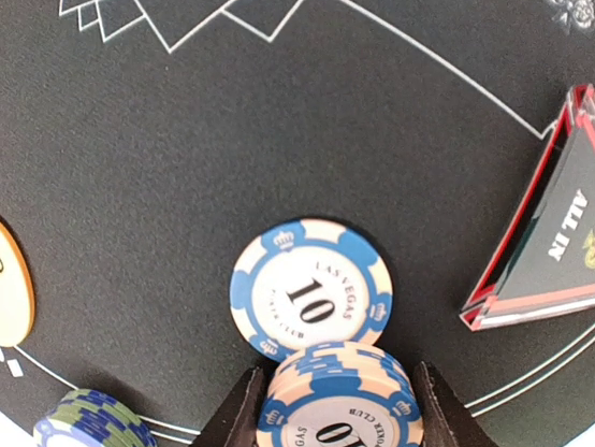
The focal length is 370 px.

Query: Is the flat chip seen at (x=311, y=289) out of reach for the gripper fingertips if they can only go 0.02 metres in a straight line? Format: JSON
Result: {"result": true}
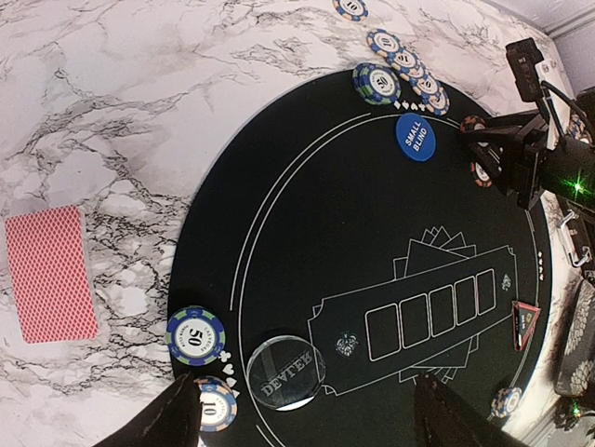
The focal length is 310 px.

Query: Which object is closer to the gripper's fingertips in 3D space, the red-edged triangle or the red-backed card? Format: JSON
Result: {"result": "red-backed card"}
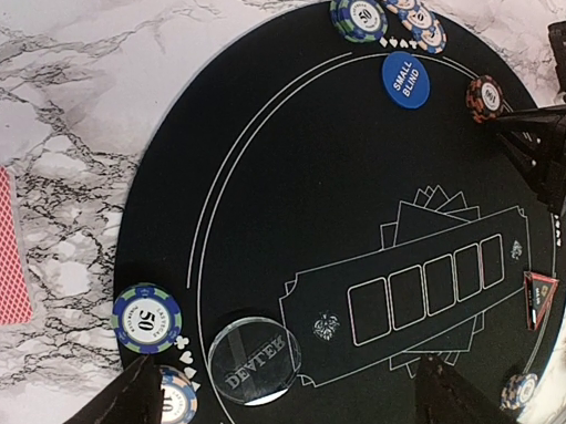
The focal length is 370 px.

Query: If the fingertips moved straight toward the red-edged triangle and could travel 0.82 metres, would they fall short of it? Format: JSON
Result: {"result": false}
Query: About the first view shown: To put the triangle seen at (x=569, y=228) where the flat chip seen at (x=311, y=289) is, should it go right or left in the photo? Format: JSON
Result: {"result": "left"}
